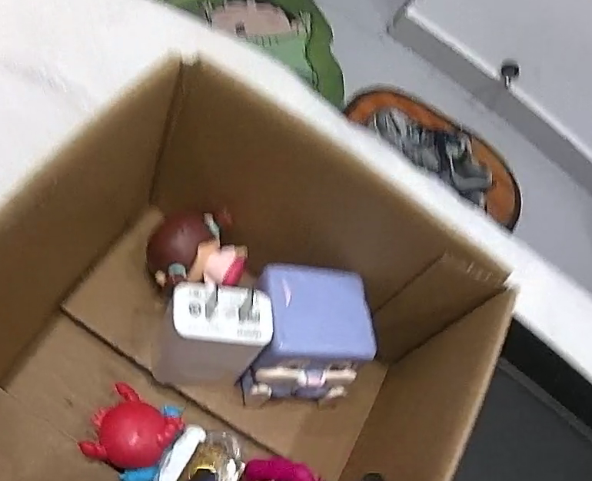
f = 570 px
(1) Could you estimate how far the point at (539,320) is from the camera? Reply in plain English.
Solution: Estimated at 351 millimeters.
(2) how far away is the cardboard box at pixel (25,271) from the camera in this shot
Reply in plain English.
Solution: It's 188 millimeters away.
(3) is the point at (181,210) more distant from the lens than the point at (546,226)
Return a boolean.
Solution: False
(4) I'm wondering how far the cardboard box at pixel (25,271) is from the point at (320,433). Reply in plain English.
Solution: It comes to 145 millimeters.
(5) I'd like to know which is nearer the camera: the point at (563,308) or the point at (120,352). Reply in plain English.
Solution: It looks like the point at (120,352) is nearer.
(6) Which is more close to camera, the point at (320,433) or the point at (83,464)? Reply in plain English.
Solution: It's the point at (83,464).
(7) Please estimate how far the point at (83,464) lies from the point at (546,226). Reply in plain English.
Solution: Somewhere around 1192 millimeters.
